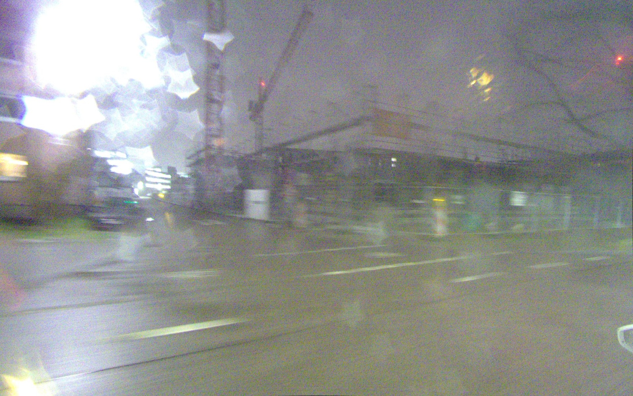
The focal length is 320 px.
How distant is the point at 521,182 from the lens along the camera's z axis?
33077 millimetres

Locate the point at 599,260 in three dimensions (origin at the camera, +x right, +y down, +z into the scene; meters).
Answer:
(7.73, 1.60, 8.95)

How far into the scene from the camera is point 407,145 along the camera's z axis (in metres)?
22.9

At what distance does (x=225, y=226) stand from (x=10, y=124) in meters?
11.6

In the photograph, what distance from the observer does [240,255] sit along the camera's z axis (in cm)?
868

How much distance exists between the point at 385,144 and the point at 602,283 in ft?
55.1

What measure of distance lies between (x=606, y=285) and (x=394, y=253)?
14.6 feet

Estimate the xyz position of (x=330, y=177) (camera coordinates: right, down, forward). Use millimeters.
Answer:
(973, -1755, 26171)

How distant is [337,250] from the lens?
9.25m

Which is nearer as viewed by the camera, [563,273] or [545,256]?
[563,273]

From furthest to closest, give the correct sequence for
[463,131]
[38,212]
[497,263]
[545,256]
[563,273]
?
[463,131] → [38,212] → [545,256] → [497,263] → [563,273]

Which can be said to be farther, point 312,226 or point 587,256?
point 312,226

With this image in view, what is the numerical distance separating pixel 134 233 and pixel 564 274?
14527 mm

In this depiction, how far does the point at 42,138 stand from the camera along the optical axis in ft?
54.3

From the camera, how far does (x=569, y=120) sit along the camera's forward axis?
16.0m

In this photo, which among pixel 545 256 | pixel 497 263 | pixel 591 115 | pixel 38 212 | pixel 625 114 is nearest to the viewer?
pixel 497 263

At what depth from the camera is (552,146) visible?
33300 millimetres

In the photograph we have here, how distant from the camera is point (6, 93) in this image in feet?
52.0

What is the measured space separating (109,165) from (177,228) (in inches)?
165

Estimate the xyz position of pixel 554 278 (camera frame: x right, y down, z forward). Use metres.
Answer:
(4.78, 1.51, 6.60)

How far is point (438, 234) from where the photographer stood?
12405 mm

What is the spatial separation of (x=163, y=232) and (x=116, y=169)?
3.07m

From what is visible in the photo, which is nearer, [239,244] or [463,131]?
[239,244]
